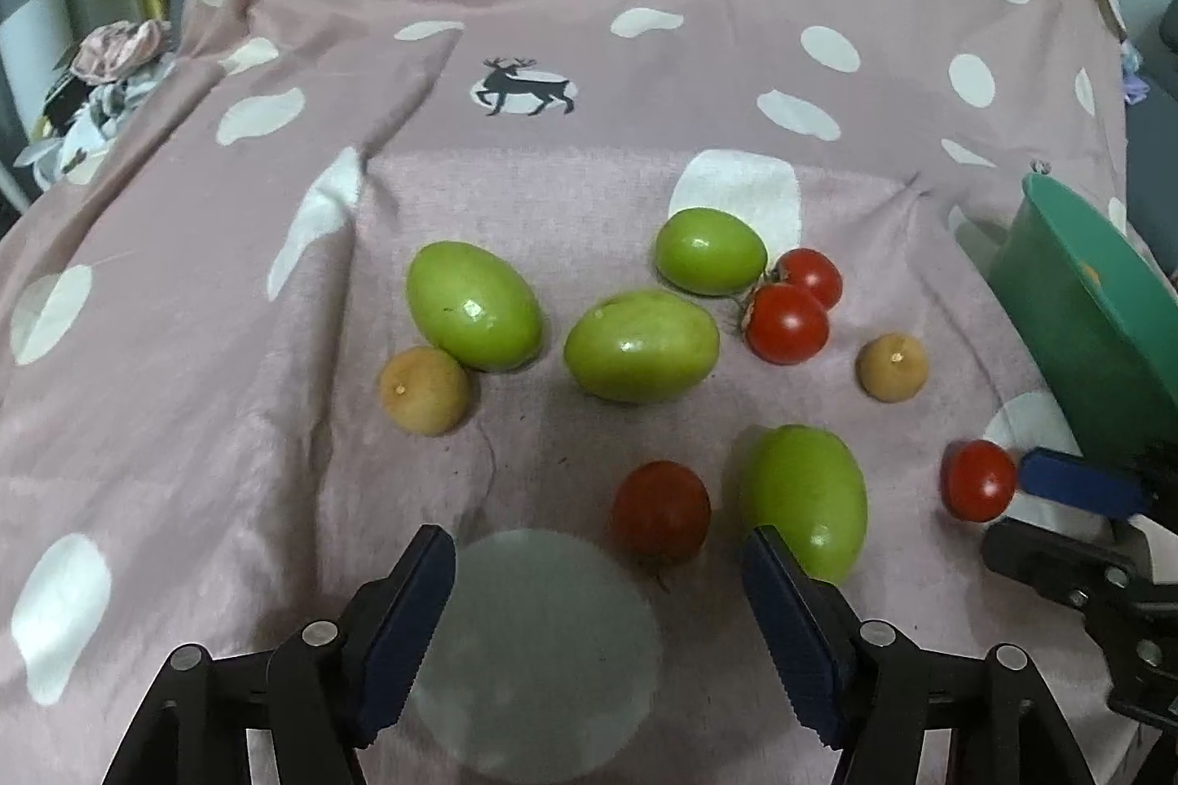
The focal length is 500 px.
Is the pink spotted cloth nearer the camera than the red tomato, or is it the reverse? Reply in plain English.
Out of the pink spotted cloth and the red tomato, closest to the camera is the red tomato.
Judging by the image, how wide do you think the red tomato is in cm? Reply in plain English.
In reality, the red tomato is 2.5 centimeters wide.
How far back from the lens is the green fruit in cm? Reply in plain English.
The green fruit is at a depth of 11.7 centimeters.
